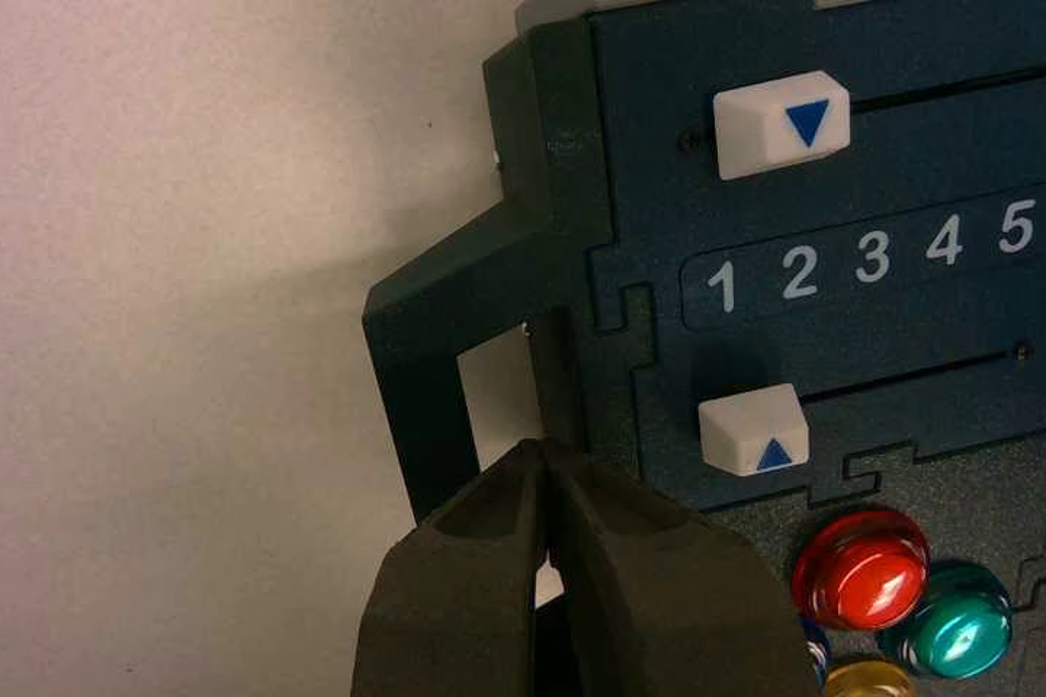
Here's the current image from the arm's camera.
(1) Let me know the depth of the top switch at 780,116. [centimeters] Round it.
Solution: 9
